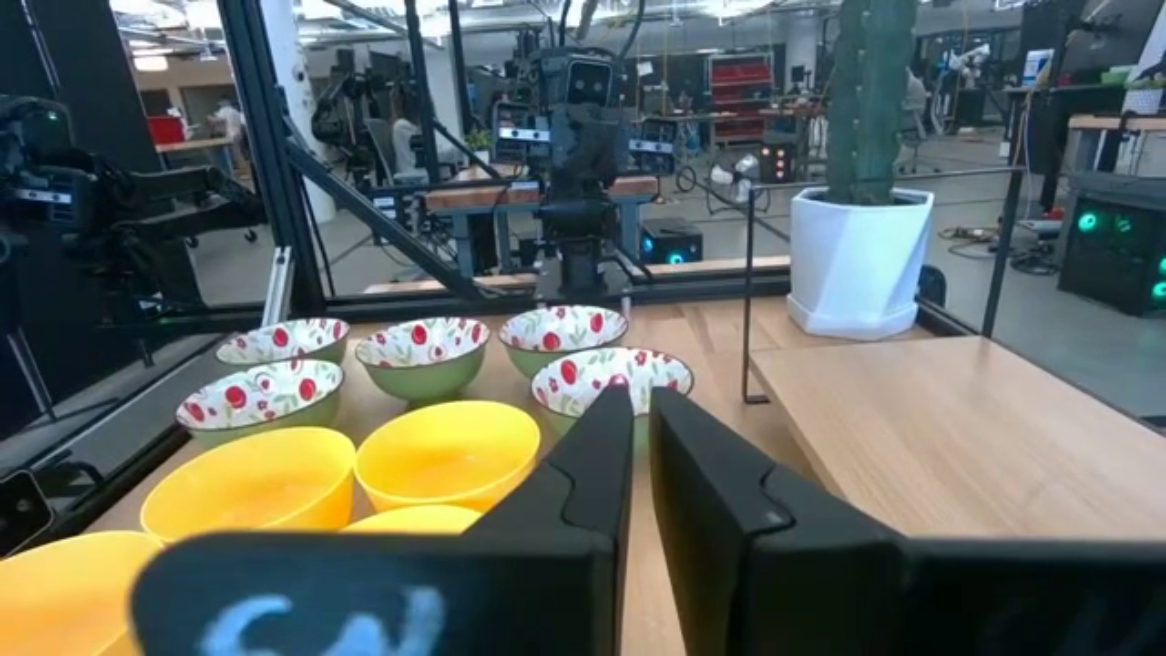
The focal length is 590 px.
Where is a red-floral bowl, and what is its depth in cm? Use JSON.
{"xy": [305, 338], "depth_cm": 66.4}
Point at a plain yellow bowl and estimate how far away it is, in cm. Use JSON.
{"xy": [268, 481], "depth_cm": 43.9}
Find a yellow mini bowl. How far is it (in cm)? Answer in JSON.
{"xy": [66, 580], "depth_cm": 32.5}
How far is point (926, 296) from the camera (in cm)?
70.6
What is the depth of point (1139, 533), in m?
0.296
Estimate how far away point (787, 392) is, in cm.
46.3
